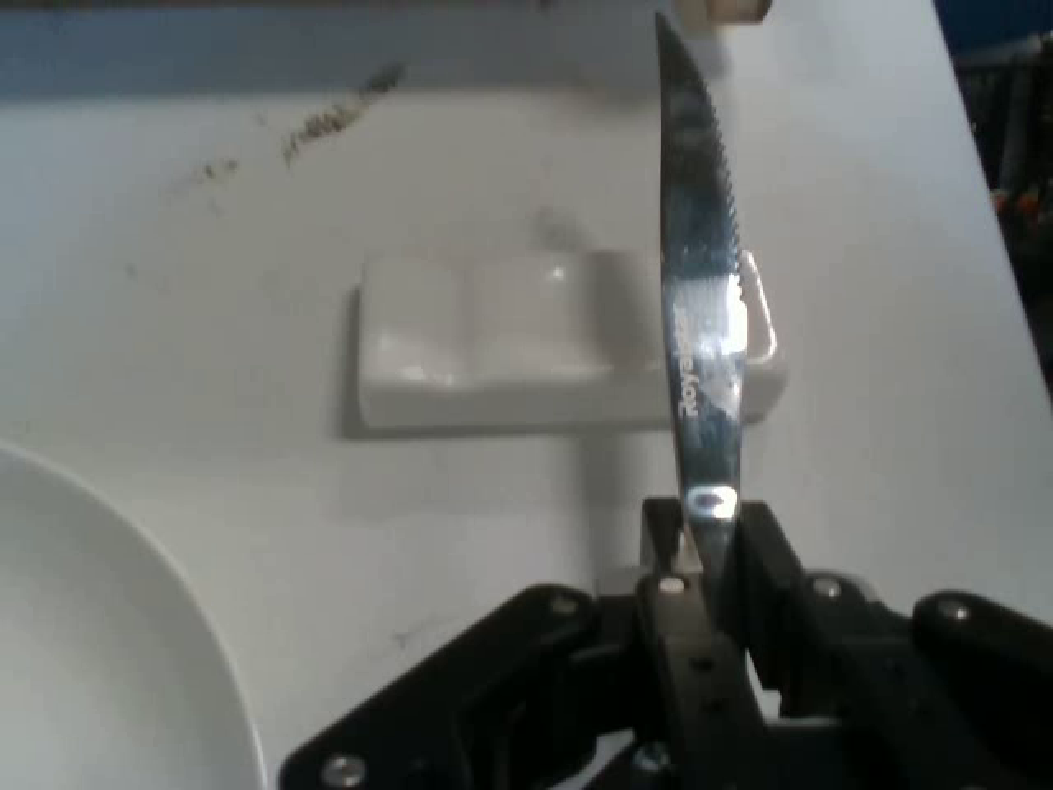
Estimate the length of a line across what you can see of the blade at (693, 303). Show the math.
True span ~ 1.5 cm
Opposite edges: (663, 305), (744, 301)
Span in pixels = sqrt((744 - 663)**2 + (305 - 301)**2) = 81 px
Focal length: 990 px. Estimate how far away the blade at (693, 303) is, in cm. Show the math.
Depth = focal length * true span / span in pixels = 990 * 1.5 / 81 = 18.3 cm
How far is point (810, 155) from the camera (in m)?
0.292
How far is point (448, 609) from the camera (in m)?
0.224
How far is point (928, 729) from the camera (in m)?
0.100
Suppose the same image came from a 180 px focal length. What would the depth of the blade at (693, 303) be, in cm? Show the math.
Depth = focal length * true span / span in pixels = 180 * 1.5 / 81 = 3.3 cm
